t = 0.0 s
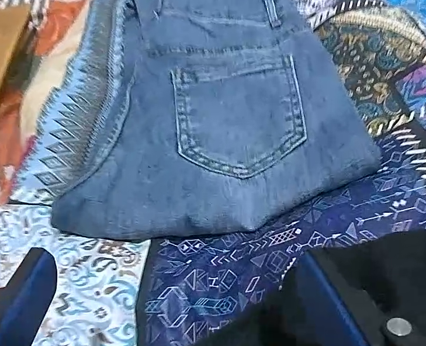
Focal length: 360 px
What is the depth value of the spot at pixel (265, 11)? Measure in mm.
377
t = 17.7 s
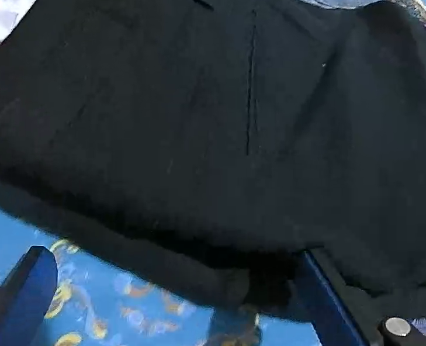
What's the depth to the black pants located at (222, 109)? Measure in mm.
161
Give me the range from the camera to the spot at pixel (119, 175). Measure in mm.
117
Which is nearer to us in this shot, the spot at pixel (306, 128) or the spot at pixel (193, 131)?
spot at pixel (193, 131)
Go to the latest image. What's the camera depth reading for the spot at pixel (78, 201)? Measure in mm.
117
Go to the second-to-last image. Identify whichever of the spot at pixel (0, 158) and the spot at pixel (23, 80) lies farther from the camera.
spot at pixel (23, 80)
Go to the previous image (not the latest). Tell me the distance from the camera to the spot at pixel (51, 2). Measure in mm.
614
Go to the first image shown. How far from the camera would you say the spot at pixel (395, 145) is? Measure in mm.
234
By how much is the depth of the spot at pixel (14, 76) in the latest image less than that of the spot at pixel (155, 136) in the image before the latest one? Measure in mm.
180
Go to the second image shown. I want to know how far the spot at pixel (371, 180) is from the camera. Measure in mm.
165
